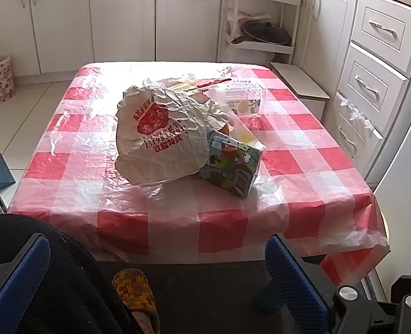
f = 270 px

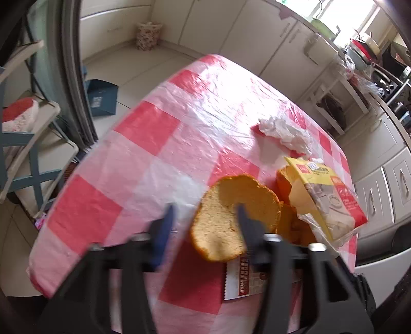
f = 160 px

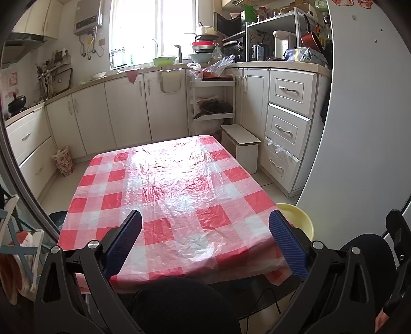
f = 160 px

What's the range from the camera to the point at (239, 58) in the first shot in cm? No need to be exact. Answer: 136 cm.
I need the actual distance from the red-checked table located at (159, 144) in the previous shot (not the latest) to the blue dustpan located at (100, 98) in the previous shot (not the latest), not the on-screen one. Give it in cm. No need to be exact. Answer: 79 cm.
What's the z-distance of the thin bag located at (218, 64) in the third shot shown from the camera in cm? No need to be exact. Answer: 112 cm.
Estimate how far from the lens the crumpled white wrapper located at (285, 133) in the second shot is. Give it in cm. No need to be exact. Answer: 22 cm.
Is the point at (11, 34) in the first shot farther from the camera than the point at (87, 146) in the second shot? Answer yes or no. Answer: Yes.
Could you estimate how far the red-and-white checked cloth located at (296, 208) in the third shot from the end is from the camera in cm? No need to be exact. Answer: 32 cm.
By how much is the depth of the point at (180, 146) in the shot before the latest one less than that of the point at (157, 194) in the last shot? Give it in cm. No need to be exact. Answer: 21 cm.
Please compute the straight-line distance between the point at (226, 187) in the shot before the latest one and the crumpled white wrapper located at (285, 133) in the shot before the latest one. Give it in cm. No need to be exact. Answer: 15 cm.
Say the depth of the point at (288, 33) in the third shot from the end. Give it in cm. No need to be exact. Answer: 135 cm.
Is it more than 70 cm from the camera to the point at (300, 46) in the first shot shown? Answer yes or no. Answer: Yes.
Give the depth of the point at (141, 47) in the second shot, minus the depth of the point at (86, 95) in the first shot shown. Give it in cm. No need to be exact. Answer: 48 cm.
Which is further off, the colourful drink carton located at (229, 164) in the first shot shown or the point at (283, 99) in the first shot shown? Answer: The point at (283, 99) in the first shot shown.
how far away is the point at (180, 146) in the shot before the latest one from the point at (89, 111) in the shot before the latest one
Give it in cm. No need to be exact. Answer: 49 cm.
